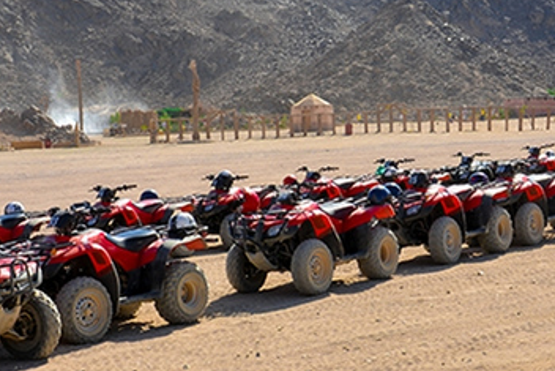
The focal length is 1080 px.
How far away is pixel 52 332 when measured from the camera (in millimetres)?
9189

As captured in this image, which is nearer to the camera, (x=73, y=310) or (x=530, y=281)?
(x=73, y=310)

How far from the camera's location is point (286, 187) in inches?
681

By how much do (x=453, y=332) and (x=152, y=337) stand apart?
284 cm

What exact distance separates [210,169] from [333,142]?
741 inches

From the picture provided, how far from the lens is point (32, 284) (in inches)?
356

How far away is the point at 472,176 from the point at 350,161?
2185 cm

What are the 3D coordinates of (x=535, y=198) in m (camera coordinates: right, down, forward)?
(3.75, 0.20, 16.40)

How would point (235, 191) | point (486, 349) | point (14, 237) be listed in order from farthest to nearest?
point (235, 191), point (14, 237), point (486, 349)

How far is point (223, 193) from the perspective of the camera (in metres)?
16.5

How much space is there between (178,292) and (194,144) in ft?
154

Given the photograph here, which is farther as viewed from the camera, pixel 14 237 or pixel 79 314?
pixel 14 237

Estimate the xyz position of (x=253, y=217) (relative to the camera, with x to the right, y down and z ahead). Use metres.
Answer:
(-0.28, 0.36, 12.42)

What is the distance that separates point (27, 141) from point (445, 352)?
57853 mm

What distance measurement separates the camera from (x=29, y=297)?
9136mm

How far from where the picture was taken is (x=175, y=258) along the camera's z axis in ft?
36.6

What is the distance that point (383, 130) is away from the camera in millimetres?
75698

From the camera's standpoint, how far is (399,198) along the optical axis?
14629mm

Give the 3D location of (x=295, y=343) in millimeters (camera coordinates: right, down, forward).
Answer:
(165, 1440, 9881)

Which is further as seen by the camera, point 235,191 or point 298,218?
point 235,191

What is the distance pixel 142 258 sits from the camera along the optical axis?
1071 cm

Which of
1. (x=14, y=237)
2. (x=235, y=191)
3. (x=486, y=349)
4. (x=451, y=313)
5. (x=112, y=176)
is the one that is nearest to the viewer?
(x=486, y=349)

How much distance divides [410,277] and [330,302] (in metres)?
1.94
